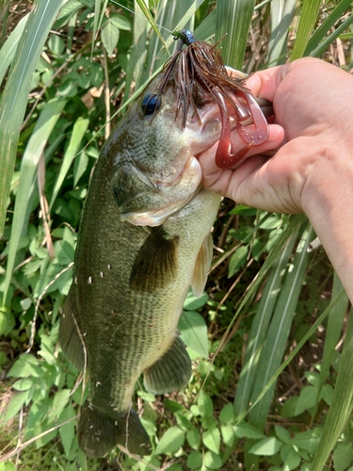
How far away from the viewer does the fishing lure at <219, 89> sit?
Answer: 0.459 meters.
